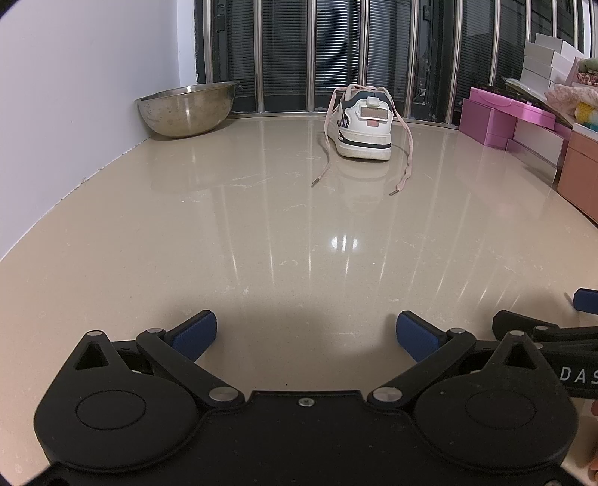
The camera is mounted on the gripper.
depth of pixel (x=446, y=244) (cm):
22
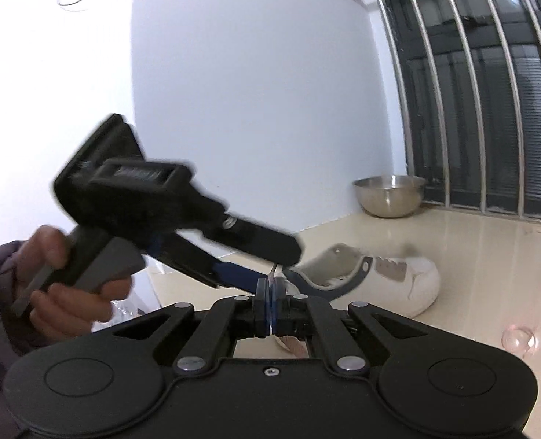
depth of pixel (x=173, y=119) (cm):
57
